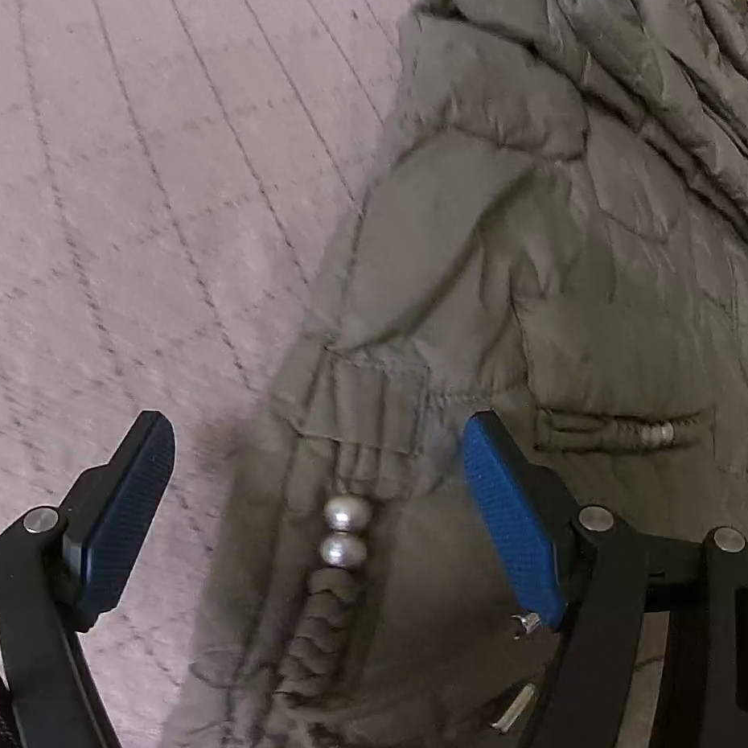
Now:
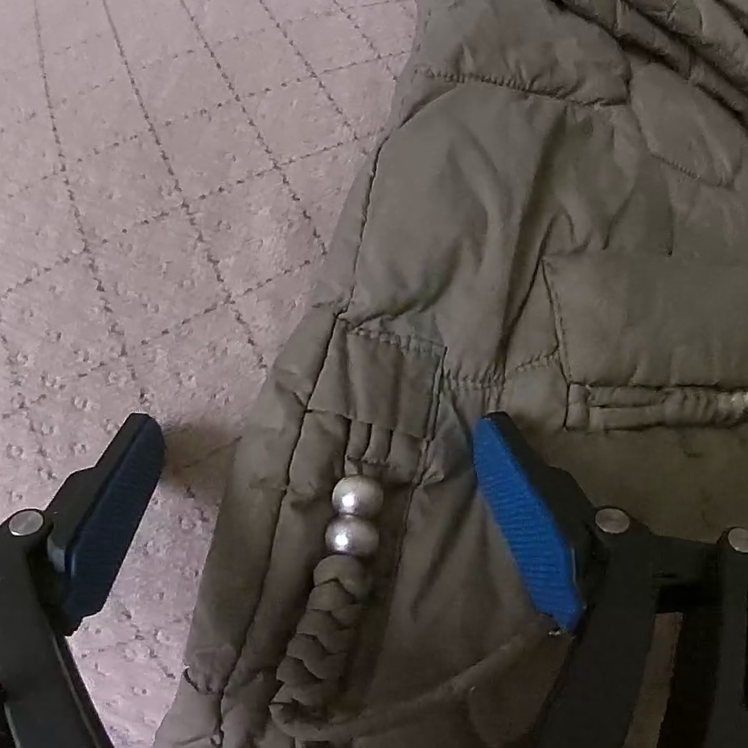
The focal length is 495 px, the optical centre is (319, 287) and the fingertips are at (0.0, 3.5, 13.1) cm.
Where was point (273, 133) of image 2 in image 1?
[259, 155]
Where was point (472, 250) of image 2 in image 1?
[450, 287]
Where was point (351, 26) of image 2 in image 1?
[335, 48]
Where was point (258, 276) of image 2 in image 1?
[245, 301]
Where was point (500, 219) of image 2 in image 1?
[476, 261]
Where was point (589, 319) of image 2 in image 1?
[552, 352]
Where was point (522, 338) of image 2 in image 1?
[495, 366]
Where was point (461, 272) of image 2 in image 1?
[440, 304]
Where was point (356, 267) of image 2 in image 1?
[345, 301]
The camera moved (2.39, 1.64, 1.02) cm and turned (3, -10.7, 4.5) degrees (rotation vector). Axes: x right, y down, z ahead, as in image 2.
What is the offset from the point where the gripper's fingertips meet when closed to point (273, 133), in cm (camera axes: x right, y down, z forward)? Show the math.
Same point in image 1: (259, 155)
Lens distortion: small
Without the rotation = (259, 155) rotated by (-3, 10.7, -4.5) degrees = (343, 185)
Disparity in x = 343 − 273 = 70 px
Pixels from centre = 343 − 319 = 24 px
Depth = (focal length × move right − pixels from centre × move ahead) ÷ disparity = (495 × 2.39 − 24 × 1.02) ÷ 70 = (1183.05 − 24.48) ÷ 70 = 1158.57 ÷ 70 = 16.6 cm
Right of the camera ≈ -1.6 cm
Down from the camera ≈ -5.4 cm
From the fingertips = (right, down, depth) − fingertips = (-1.6, -5.4, 16.6) − (0.0, 3.5, 13.1) = (-1.6, -8.9, 3.5) cm
Between the fingers? no
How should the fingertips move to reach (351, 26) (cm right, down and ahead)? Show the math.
Same point in image 1: (335, 48)
Lens distortion: noticeable, but triangulation still works here
Without the rotation = (335, 48) rotated by (-3, 10.7, -4.5) degrees = (410, 71)
Disparity in x = 410 − 351 = 59 px
Pixels from centre = 410 − 319 = 91 px
Depth = (focal length × move right − pixels from centre × move ahead) ÷ disparity = (495 × 2.39 − 91 × 1.02) ÷ 59 = (1183.05 − 92.82) ÷ 59 = 1090.23 ÷ 59 = 18.5 cm
Right of the camera ≈ 1.4 cm
Down from the camera ≈ -10.9 cm
From the fingertips = (right, down, depth) − fingertips = (1.4, -10.9, 18.5) − (0.0, 3.5, 13.1) = (1.4, -14.4, 5.4) cm
Between the fingers? no
